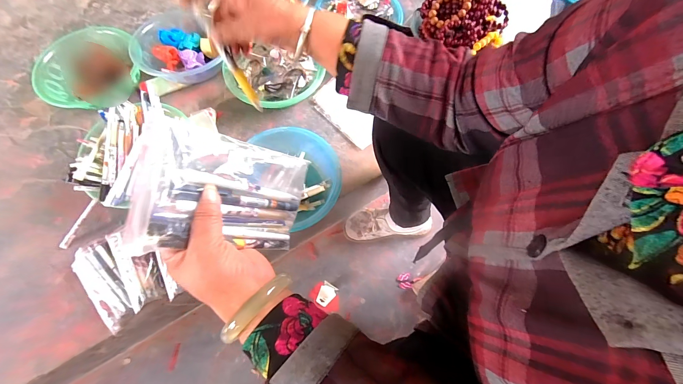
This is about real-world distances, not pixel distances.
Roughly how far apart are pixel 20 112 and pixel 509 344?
110.1cm

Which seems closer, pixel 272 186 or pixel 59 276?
pixel 272 186

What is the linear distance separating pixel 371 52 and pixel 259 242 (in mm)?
247

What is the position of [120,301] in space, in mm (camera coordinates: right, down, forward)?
(-411, 203, 545)

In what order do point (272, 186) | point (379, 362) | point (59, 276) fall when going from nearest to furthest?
point (379, 362) < point (272, 186) < point (59, 276)

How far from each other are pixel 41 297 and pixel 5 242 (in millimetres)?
150

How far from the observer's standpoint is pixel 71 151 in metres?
0.691

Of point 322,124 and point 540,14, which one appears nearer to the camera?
point 322,124

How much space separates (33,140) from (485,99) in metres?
0.972

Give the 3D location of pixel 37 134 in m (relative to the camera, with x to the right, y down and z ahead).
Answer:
(-0.733, -0.139, 0.706)

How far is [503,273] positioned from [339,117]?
54.7 centimetres

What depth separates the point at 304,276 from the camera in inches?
30.32

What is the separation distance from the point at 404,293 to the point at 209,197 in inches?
24.87

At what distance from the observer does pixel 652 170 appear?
0.430 feet

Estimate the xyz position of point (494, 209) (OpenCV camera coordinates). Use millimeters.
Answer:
(140, 16, 267)

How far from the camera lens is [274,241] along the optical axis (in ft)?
1.077

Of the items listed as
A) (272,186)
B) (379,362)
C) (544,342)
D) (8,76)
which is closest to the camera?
(544,342)

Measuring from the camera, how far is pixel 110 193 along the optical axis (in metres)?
0.556

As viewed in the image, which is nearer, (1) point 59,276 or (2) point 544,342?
(2) point 544,342

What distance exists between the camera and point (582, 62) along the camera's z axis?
0.209m

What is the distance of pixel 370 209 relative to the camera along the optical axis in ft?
2.602

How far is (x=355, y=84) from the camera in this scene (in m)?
0.355

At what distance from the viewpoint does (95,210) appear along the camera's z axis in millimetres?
619
